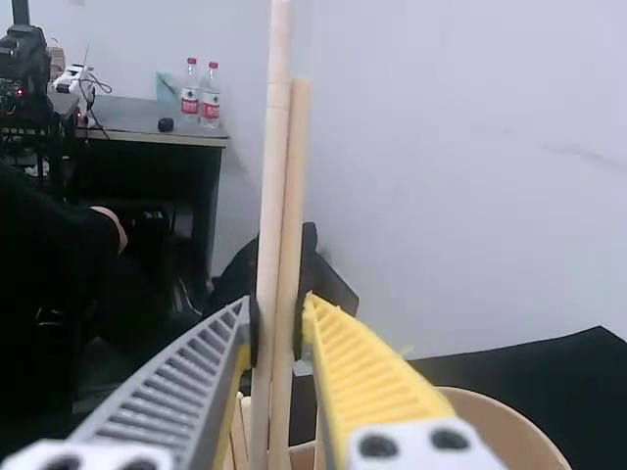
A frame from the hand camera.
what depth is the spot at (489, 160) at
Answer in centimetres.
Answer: About 84.3cm.
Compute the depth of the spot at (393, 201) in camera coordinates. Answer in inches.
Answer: About 44.3in.
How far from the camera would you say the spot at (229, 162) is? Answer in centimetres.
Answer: About 206.1cm.
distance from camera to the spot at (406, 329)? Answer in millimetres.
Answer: About 1071mm.
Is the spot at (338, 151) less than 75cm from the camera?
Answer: No.
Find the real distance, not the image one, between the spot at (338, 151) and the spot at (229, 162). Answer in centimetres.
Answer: About 81.1cm.
